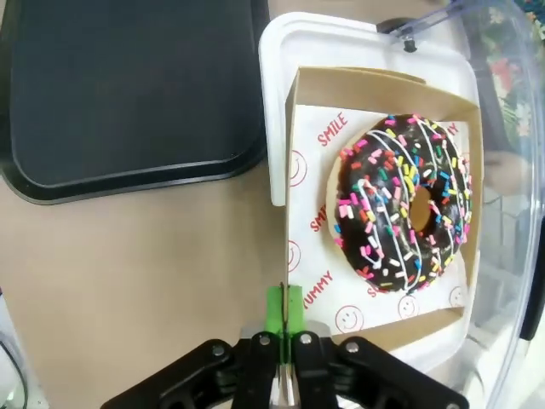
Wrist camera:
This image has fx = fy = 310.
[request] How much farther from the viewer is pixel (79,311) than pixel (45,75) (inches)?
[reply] 1.5 inches.
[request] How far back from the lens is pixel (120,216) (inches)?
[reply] 9.7 inches.
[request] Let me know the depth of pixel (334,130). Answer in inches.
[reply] 6.3 inches.
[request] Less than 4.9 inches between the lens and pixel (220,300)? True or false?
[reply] False.
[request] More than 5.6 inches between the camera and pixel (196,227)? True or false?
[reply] True.
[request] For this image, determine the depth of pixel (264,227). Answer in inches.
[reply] 11.4 inches.
